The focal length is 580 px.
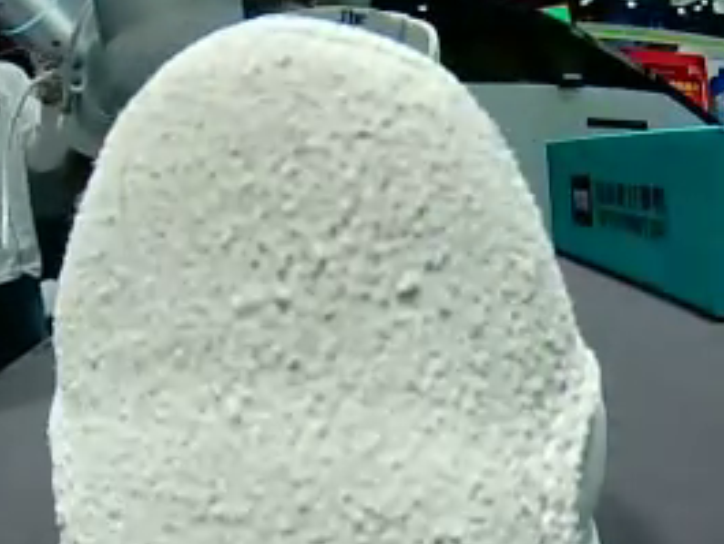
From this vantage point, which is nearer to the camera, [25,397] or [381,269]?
[381,269]

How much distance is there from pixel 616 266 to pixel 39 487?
0.519 meters

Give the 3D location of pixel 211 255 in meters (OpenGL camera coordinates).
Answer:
(-0.014, 0.002, -0.055)

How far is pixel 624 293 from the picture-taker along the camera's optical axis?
0.471 metres

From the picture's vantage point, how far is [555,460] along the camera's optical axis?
0.171 feet

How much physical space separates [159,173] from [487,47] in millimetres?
2831

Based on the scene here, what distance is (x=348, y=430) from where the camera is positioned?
5.1 cm

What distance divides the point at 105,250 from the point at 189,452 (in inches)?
0.90

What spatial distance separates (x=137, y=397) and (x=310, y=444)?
0.019m

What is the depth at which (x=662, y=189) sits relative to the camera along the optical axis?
17.05 inches

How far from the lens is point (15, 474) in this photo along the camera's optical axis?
0.259m

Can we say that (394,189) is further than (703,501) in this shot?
No

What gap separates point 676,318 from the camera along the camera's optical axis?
384 millimetres

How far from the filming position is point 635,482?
187mm

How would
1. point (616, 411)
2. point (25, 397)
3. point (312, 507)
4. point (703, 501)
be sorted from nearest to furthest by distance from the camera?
point (312, 507) → point (703, 501) → point (616, 411) → point (25, 397)

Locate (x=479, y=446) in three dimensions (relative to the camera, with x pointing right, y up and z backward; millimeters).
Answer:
(11, -16, -52)

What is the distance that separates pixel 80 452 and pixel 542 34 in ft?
9.667

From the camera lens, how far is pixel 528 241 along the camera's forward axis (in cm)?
5.7

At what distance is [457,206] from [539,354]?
1.7 cm

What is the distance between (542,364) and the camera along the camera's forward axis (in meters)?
0.055

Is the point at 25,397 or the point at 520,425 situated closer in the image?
the point at 520,425

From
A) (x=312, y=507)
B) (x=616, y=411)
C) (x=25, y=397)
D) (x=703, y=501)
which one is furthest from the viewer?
(x=25, y=397)

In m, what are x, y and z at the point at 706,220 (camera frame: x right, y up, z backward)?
(0.250, 0.050, -0.374)
